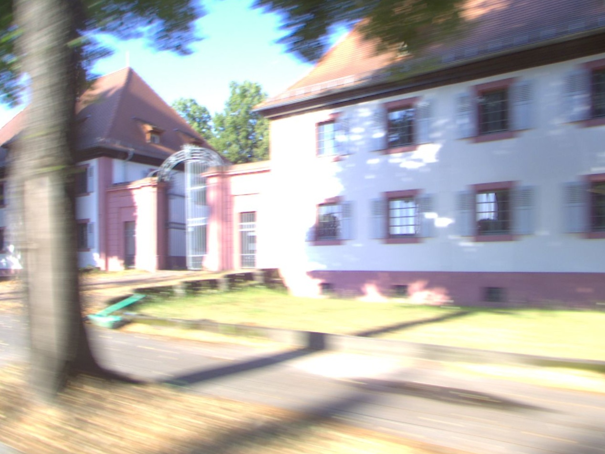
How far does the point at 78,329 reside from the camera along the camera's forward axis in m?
4.27

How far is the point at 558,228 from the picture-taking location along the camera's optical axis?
13.0 m

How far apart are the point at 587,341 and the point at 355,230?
10161 millimetres

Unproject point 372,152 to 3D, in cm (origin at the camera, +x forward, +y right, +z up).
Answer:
(1657, 251, 253)

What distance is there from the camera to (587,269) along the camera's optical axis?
12510 mm

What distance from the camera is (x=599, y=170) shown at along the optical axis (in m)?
12.5

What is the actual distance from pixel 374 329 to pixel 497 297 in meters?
7.28

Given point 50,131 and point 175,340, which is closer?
point 50,131

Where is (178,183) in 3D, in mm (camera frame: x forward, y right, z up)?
(29812, -7687, 2553)

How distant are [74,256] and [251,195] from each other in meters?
16.1

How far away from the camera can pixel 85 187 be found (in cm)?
447

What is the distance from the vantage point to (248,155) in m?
42.8

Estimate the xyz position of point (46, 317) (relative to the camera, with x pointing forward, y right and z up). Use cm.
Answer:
(422, -224, -77)

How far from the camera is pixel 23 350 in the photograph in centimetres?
714

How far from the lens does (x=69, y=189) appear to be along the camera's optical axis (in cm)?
430

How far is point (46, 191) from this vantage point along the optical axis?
420 cm

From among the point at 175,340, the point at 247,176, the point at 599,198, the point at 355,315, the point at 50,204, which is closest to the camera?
the point at 50,204

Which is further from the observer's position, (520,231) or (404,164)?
(404,164)

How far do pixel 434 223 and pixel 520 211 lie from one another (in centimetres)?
267

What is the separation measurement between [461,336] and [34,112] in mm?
6553

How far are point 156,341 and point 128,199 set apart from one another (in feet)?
62.4

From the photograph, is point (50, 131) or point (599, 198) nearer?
point (50, 131)

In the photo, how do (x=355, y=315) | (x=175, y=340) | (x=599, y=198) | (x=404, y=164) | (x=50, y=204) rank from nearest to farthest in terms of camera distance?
1. (x=50, y=204)
2. (x=175, y=340)
3. (x=355, y=315)
4. (x=599, y=198)
5. (x=404, y=164)
